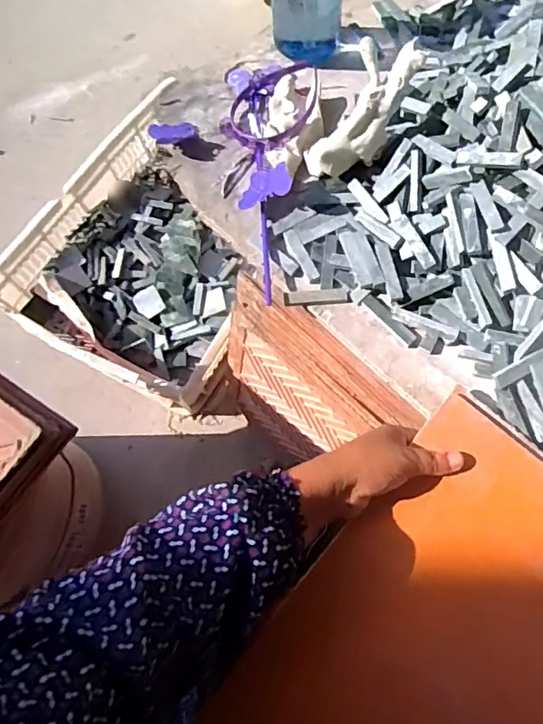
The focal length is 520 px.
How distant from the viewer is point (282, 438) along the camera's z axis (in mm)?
872

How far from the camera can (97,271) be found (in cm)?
92.0

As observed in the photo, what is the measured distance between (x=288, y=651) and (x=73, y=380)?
0.650m

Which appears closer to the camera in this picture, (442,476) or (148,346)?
(442,476)

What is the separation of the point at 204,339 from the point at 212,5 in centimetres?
85.9

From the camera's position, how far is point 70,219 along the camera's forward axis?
91.4 centimetres

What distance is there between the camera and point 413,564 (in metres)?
0.419

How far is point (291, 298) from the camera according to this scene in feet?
1.689

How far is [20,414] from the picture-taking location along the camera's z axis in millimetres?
562

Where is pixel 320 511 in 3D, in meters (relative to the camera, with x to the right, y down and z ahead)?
(0.038, 0.110, 0.405)

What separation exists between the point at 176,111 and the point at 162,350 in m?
0.447

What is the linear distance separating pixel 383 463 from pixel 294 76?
1.526ft

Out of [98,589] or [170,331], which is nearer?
[98,589]

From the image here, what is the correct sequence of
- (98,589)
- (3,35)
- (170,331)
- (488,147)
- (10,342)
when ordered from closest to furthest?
(98,589) < (488,147) < (10,342) < (170,331) < (3,35)

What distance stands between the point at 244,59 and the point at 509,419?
510mm

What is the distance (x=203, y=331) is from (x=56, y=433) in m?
0.408

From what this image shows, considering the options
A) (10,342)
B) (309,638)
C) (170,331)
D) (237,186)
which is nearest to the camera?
(309,638)

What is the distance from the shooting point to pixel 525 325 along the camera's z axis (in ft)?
1.495

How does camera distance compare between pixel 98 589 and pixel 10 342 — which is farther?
pixel 10 342

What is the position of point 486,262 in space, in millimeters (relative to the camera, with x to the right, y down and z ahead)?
(200, -93, 463)

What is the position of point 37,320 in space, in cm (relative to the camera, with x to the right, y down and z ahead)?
(-37.5, -7.2, 88.9)

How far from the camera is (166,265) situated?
95.1 cm

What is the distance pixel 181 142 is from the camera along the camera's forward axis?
0.563 meters
